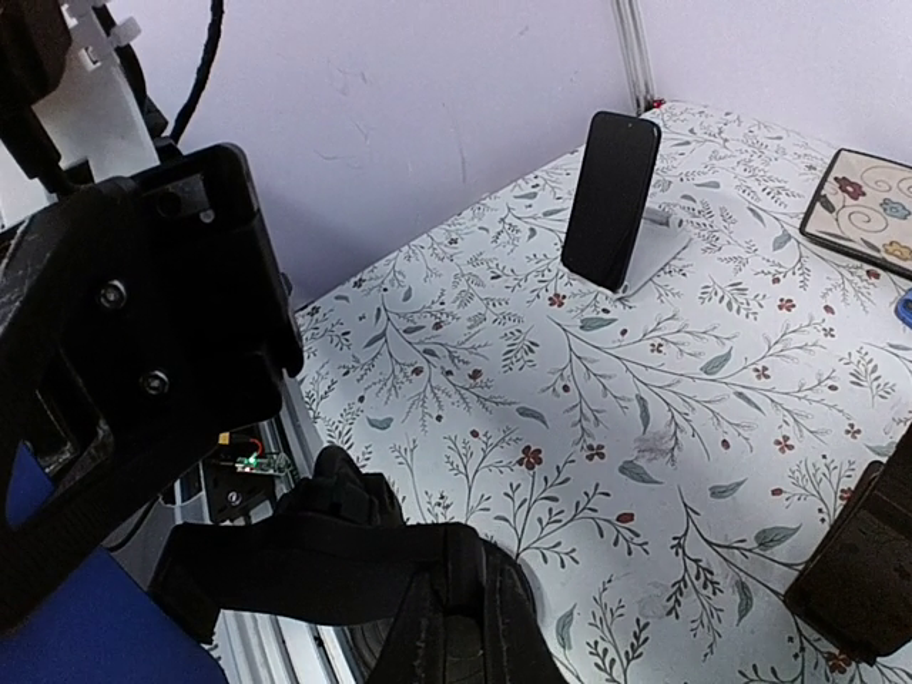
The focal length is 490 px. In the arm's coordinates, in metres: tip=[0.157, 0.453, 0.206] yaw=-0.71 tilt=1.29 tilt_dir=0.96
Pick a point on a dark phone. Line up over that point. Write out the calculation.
Dark phone: pixel (622, 146)
Where the gripper would land: (464, 587)
Gap right in the image ~ 0.119 m
Gap up in the image ~ 0.336 m
Image right, in the arm's axes = (cos(yaw), sin(yaw)) = (cos(-0.71), sin(-0.71)) = (0.758, -0.652)
Image up, in the arm's axes = (-sin(yaw), cos(yaw)) = (0.652, 0.758)
Move = gap right * image right + gap up * image up = 0.119 * (0.758, -0.652) + 0.336 * (0.652, 0.758) = (0.309, 0.177) m
Target = tip + move = (0.157, 0.453) + (0.309, 0.177) = (0.466, 0.630) m
Length of the move = sqrt(0.309**2 + 0.177**2) = 0.356 m
Already lined up (within 0.02 m)? 0.356 >= 0.02, so no
